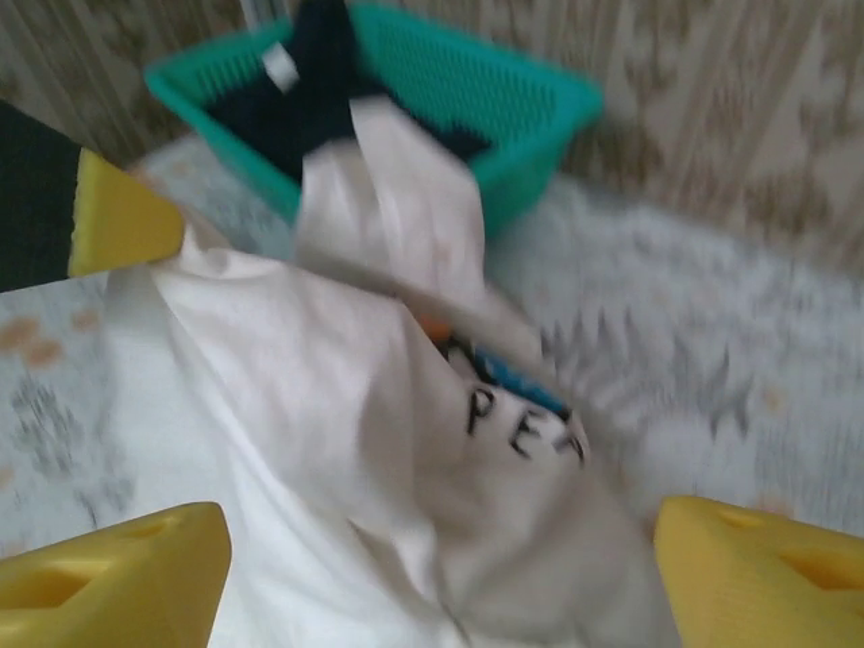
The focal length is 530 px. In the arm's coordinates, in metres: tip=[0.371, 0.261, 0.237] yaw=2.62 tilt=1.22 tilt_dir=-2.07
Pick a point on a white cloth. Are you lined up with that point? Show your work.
White cloth: at (392, 527)
Spot straight below the gripper: below the image
Error right in the image ≈ -0.020 m
Error up in the image ≈ 0.036 m
Image right, in the arm's axes = (cos(yaw), sin(yaw)) = (cos(2.62), sin(2.62)) = (-0.867, 0.498)
Image up, in the arm's axes = (-sin(yaw), cos(yaw)) = (-0.498, -0.867)
Move = error right × image right + error up × image up = -0.020 × (-0.867, 0.498) + 0.036 × (-0.498, -0.867) = (-0.001, -0.041) m
New position = tip + move = (0.371, 0.261) + (-0.001, -0.041) = (0.370, 0.220) m
Length of the move = √((-0.001)² + (-0.041)²) = 0.041 m
Lined up (within 0.02 m)? 0.041 ≥ 0.02, so no
